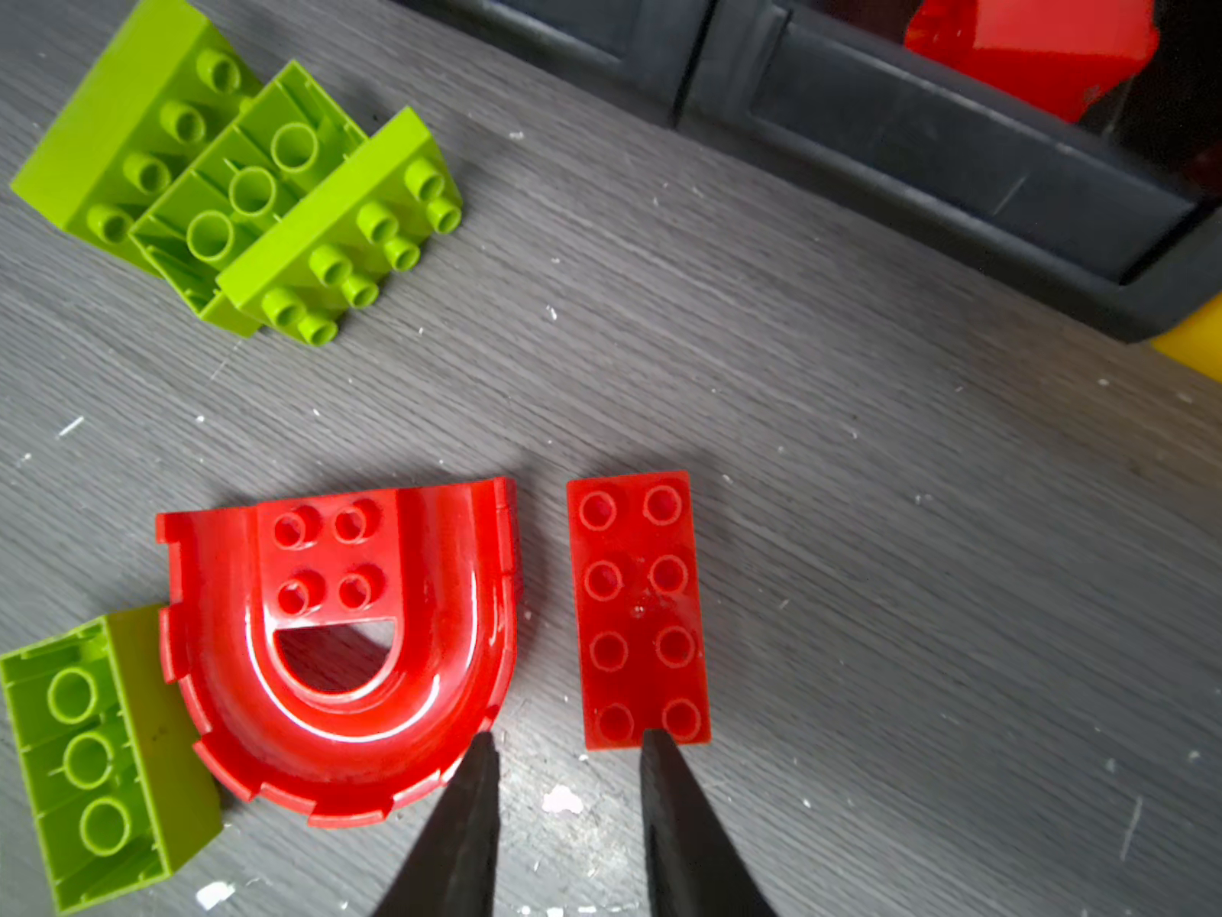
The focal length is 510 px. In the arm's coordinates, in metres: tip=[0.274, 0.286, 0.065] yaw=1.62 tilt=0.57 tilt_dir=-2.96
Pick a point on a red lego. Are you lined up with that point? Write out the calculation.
Red lego: at (633, 545)
Spot straight below the gripper: (595, 703)
Error right in the image ~ 0.009 m
Error up in the image ~ 0.035 m
Image right, in the arm's axes = (cos(yaw), sin(yaw)) = (cos(1.62), sin(1.62)) = (-0.049, 0.999)
Image up, in the arm's axes = (-sin(yaw), cos(yaw)) = (-0.999, -0.049)
Move = error right * image right + error up * image up = 0.009 * (-0.049, 0.999) + 0.035 * (-0.999, -0.049) = (-0.035, 0.007) m
Target = tip + move = (0.274, 0.286) + (-0.035, 0.007) = (0.239, 0.293) m
Distance to move = sqrt((-0.035)**2 + 0.007**2) = 0.036 m
Lined up (within 0.02 m)? 0.036 >= 0.02, so no
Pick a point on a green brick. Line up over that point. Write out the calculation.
Green brick: at (277, 150)
Spot straight below the gripper: (595, 703)
Error right in the image ~ -0.086 m
Error up in the image ~ 0.131 m
Image right, in the arm's axes = (cos(yaw), sin(yaw)) = (cos(1.62), sin(1.62)) = (-0.049, 0.999)
Image up, in the arm's axes = (-sin(yaw), cos(yaw)) = (-0.999, -0.049)
Move = error right * image right + error up * image up = -0.086 * (-0.049, 0.999) + 0.131 * (-0.999, -0.049) = (-0.127, -0.092) m
Target = tip + move = (0.274, 0.286) + (-0.127, -0.092) = (0.147, 0.194) m
Distance to move = sqrt((-0.127)**2 + (-0.092)**2) = 0.157 m
Lined up before the move (within 0.02 m)? 0.157 >= 0.02, so no
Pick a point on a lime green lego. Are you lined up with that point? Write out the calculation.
Lime green lego: at (124, 794)
Spot straight below the gripper: (595, 703)
Error right in the image ~ -0.127 m
Error up in the image ~ -0.029 m
Image right, in the arm's axes = (cos(yaw), sin(yaw)) = (cos(1.62), sin(1.62)) = (-0.049, 0.999)
Image up, in the arm's axes = (-sin(yaw), cos(yaw)) = (-0.999, -0.049)
Move = error right * image right + error up * image up = -0.127 * (-0.049, 0.999) + (-0.029) * (-0.999, -0.049) = (0.035, -0.125) m
Target = tip + move = (0.274, 0.286) + (0.035, -0.125) = (0.309, 0.161) m
Distance to move = sqrt(0.035**2 + (-0.125)**2) = 0.130 m
Lined up (within 0.02 m)? 0.130 >= 0.02, so no
